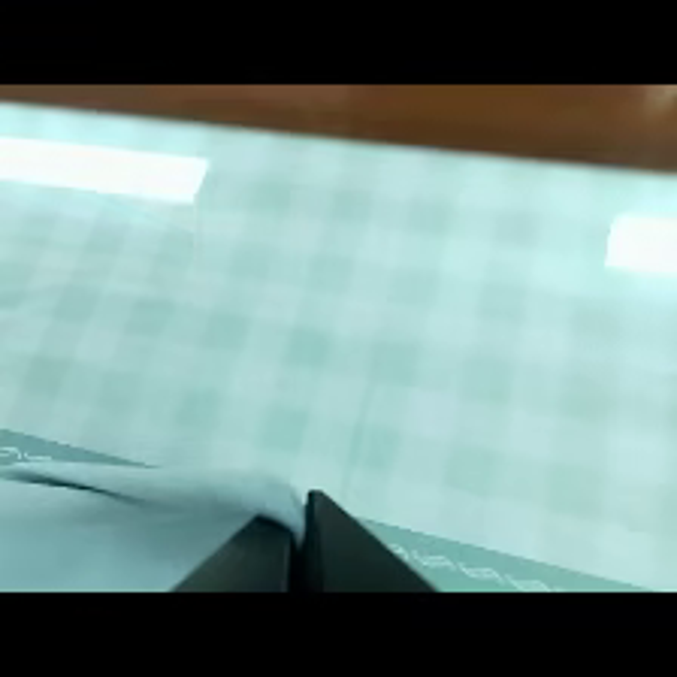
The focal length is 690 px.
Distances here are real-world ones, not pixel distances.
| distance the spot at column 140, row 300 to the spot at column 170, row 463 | 16.7 cm |
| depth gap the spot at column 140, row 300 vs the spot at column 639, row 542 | 15.7 cm |
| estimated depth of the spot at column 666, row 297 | 57.6 cm |
